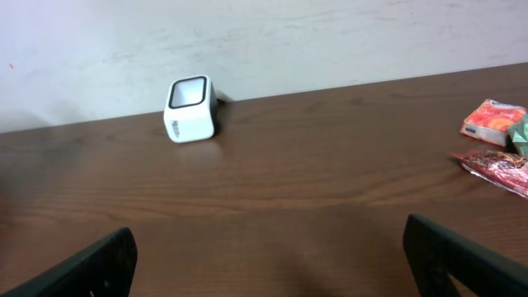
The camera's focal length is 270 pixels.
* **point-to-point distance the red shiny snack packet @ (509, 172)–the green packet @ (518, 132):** 5 cm.
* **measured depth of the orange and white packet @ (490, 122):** 35 cm.
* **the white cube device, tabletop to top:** 9 cm.
